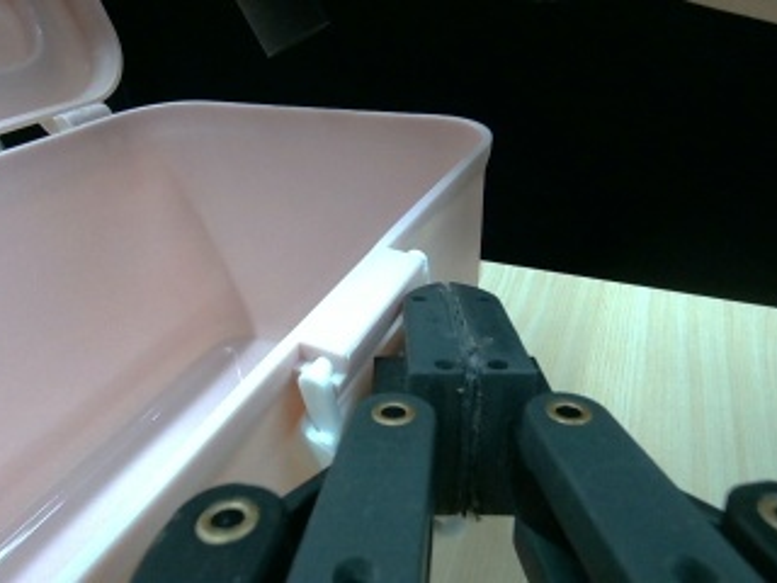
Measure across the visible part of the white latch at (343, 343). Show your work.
Actual span: about 1.2 cm
Edges: (304, 322), (370, 358)
Apparent span = sqrt((370 - 304)^2 + (358 - 322)^2) = 75 px
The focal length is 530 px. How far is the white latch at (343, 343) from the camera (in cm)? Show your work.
Depth = focal length * actual span / apparent span = 530 * 1.2 / 75 = 8.5 cm
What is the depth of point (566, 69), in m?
0.59
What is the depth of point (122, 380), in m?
0.24
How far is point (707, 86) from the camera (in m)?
0.55
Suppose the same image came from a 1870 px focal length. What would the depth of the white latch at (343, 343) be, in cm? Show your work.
Depth = focal length * actual span / apparent span = 1870 * 1.2 / 75 = 29.9 cm
